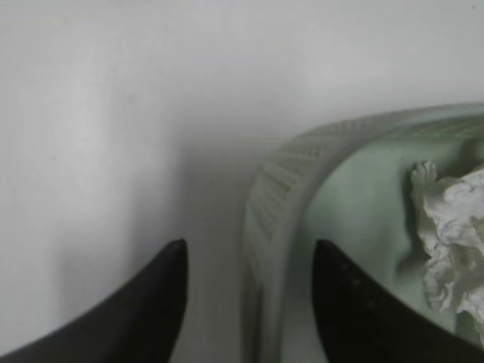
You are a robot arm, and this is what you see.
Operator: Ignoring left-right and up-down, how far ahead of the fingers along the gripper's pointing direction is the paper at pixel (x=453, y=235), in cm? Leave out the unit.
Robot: 4.0
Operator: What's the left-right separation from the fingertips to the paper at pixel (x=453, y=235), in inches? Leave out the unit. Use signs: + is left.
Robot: -3.4
